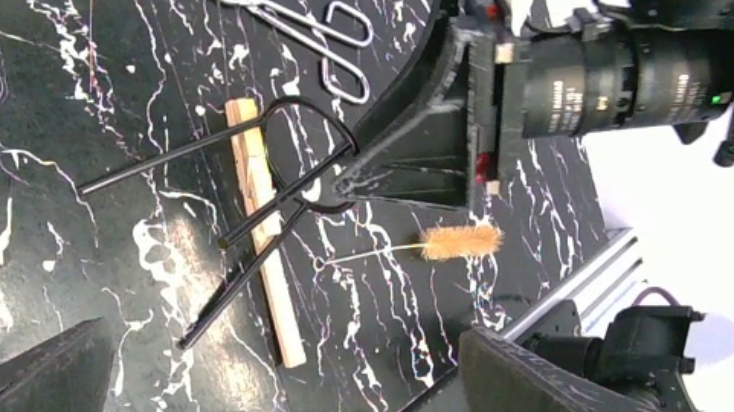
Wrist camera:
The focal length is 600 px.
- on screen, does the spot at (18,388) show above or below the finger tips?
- Below.
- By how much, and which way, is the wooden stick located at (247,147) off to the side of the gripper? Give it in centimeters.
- 2.9 cm left.
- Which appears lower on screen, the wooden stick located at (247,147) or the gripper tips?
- The gripper tips.
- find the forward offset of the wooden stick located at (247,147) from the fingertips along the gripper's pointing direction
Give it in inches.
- Approx. 8.5 in.
